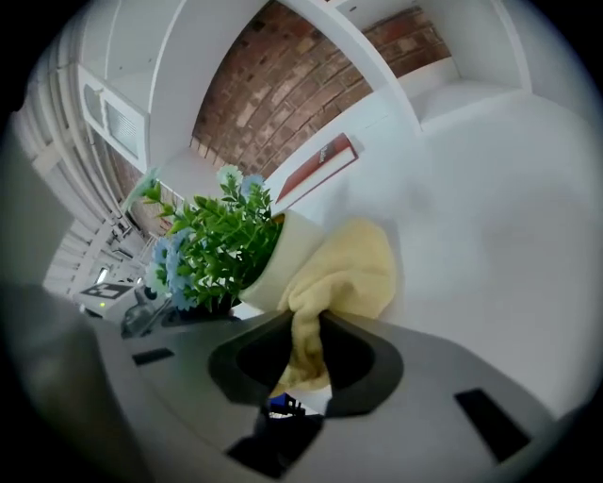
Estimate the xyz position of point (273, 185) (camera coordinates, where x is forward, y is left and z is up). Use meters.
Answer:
(0.627, 0.151, 0.253)

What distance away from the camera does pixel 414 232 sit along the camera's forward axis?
0.397 feet

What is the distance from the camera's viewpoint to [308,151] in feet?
1.53

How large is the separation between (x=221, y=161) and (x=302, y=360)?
89.2 centimetres

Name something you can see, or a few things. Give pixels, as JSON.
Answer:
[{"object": "yellow cloth", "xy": [344, 269]}]

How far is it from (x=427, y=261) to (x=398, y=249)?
31 mm

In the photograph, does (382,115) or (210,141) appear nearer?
(382,115)

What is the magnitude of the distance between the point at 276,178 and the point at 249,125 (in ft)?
0.86

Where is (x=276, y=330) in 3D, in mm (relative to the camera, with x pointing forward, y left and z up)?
(77, 18, -55)

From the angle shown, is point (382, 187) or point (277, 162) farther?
point (277, 162)

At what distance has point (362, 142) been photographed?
0.31 meters

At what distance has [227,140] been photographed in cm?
54.5

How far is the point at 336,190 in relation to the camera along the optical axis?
10.69 inches

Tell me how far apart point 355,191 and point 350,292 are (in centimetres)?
17.9

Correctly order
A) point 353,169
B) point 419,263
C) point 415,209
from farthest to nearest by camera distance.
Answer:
point 353,169 > point 415,209 > point 419,263

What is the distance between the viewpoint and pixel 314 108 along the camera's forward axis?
1.308 ft

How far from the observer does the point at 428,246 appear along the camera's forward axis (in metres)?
0.10

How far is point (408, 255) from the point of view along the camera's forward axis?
0.377 feet
